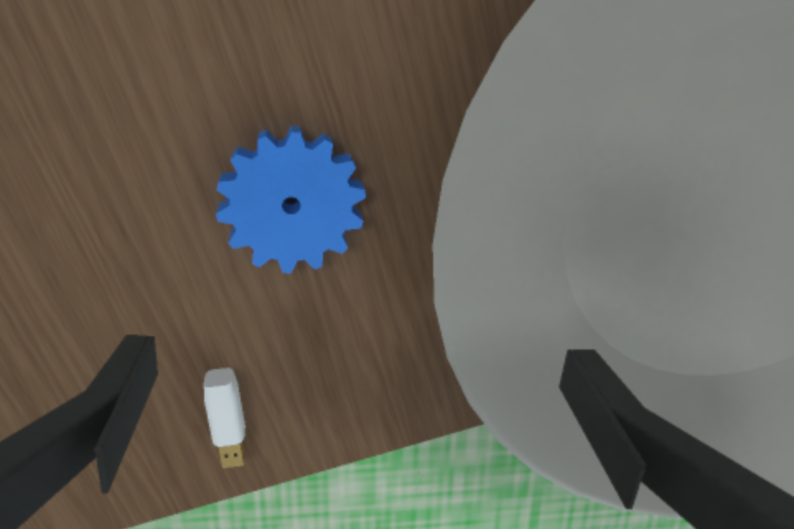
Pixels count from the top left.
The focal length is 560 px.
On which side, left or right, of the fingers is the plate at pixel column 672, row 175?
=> Looks like right.
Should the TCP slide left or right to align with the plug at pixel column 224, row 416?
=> Hmm, left.
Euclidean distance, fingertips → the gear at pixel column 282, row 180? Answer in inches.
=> It's 3 in.
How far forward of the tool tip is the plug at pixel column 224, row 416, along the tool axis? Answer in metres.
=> 0.05 m ahead.
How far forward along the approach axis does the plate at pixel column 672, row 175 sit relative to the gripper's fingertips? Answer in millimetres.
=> Estimated 76 mm.
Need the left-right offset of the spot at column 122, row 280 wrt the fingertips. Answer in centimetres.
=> Maybe 8 cm left.
